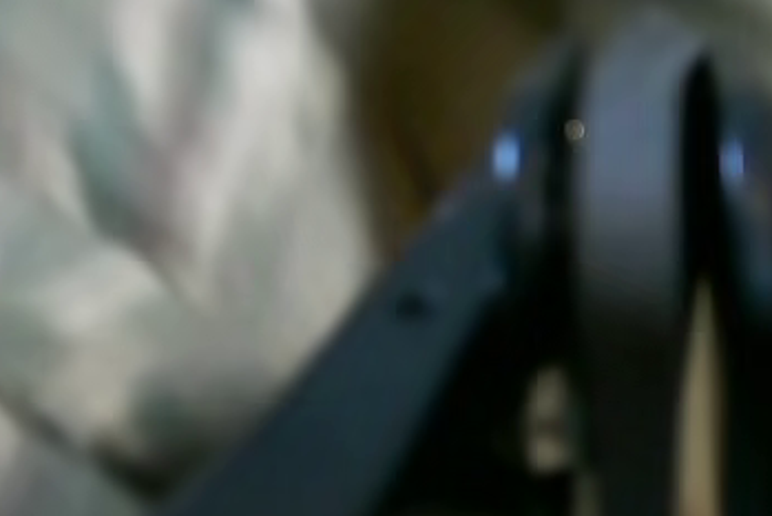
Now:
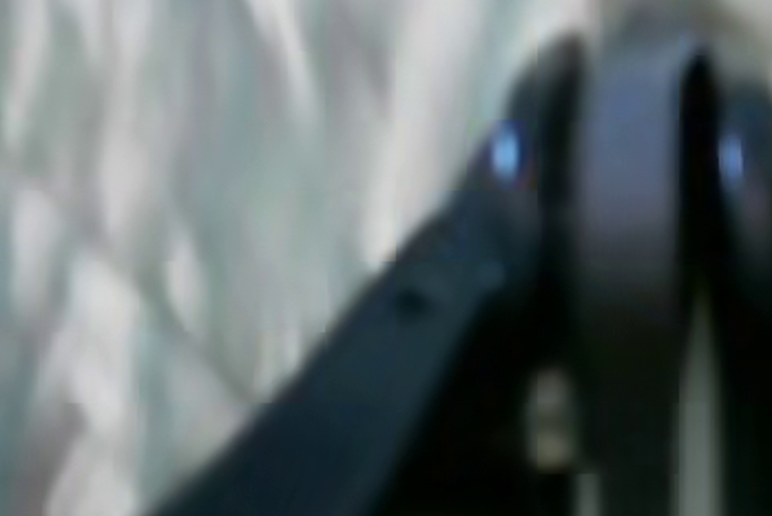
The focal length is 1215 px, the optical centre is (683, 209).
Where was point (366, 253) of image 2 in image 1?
[125, 62]
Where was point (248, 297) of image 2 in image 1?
[6, 103]
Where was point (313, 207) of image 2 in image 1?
[72, 26]
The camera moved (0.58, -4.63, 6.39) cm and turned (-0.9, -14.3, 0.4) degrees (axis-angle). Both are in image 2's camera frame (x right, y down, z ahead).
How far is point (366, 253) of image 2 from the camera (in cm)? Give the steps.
Match in image 1: (125, 62)
Lens distortion: small
Corrected for the turn = (125, 62) rotated by (0.9, 14.3, -0.4) degrees = (459, 57)
Disparity in y = 57 - 253 = -196 px
Pixels from centre = 57 - 209 = -152 px
Depth = (focal length × move down - pixels from centre × move ahead) / disparity = (1215 × (-4.63) - (-152) × 6.39) / (-196) = (-5625.45 - (-971.28)) / (-196) = -4654.17 / (-196) = 23.7 cm
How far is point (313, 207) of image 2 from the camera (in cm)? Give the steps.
Match in image 1: (72, 26)
Lens distortion: small
Corrected for the turn = (72, 26) rotated by (0.9, 14.3, -0.4) degrees = (414, 26)
Disparity in y = 26 - 207 = -181 px
Pixels from centre = 26 - 209 = -183 px
Depth = (focal length × move down - pixels from centre × move ahead) / disparity = (1215 × (-4.63) - (-183) × 6.39) / (-181) = (-5625.45 - (-1169.37)) / (-181) = -4456.08 / (-181) = 24.6 cm
